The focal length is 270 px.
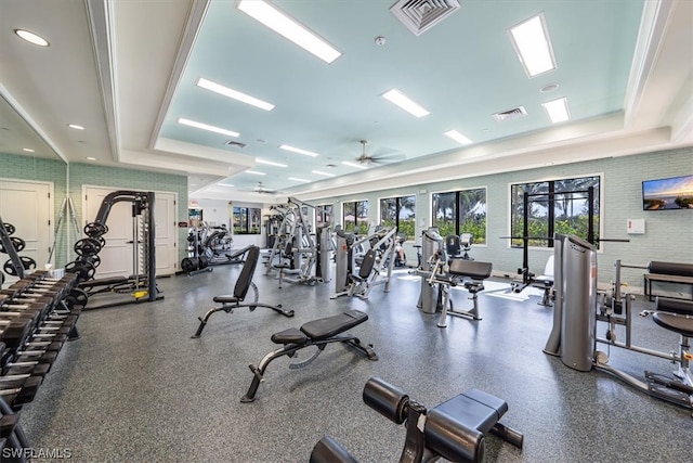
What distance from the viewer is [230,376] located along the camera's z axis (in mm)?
2330

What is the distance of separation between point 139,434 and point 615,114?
289 inches

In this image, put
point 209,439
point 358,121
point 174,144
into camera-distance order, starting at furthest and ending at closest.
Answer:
point 174,144
point 358,121
point 209,439

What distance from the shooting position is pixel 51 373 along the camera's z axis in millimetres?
2352

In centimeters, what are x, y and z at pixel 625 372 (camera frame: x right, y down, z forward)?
(242, 122, 238)

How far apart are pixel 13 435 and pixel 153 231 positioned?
4059 millimetres

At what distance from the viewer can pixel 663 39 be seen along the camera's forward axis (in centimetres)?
245

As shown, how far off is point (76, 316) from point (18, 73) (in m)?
2.47

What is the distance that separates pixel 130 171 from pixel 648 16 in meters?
9.04

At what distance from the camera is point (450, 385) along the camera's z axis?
2207mm

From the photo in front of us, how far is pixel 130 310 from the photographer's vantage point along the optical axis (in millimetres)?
4176

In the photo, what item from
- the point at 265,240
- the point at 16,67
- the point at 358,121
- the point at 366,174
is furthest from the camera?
the point at 265,240

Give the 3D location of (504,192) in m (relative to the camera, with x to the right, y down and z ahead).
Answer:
(4.03, -1.00, 6.99)

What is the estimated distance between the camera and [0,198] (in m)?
4.29

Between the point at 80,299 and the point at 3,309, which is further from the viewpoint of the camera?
the point at 80,299

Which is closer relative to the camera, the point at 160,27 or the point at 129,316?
the point at 160,27

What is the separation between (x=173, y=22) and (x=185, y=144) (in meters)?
4.41

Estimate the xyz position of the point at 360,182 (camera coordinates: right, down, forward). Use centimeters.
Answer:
(50, -178, 1000)

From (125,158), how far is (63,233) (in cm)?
205

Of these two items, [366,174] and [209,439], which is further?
[366,174]

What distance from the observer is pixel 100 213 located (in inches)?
179

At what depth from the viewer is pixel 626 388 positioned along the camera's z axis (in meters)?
2.17

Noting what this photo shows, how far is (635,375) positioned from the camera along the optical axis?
7.65 ft
